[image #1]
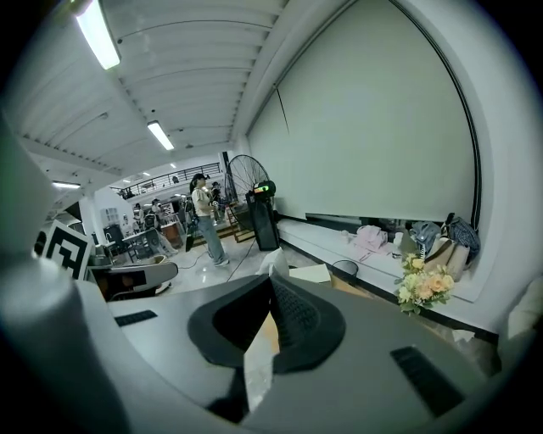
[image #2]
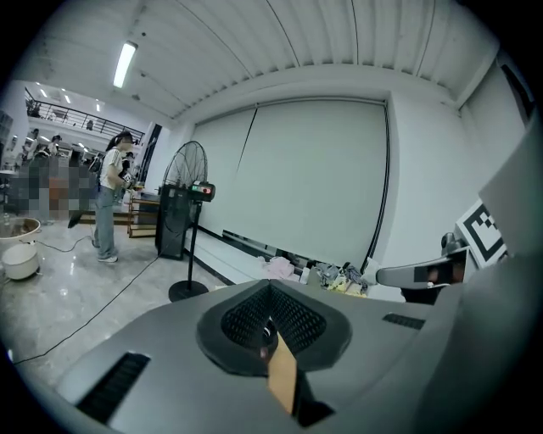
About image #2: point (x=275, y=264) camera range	1.3 m
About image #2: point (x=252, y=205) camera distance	1.5 m
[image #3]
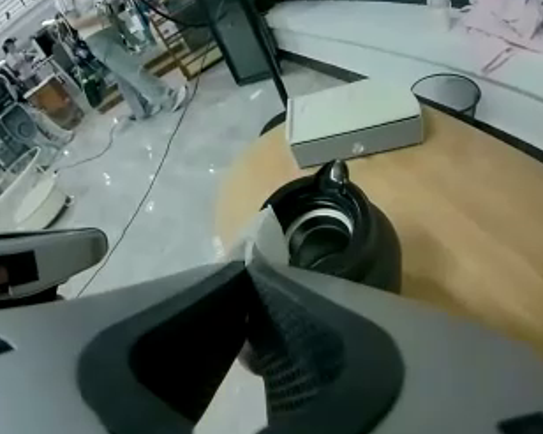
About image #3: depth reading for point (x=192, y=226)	1.2 m
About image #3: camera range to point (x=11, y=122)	2.2 m
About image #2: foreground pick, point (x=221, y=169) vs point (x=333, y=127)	Point (x=333, y=127)
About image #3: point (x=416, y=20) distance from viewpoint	0.8 m
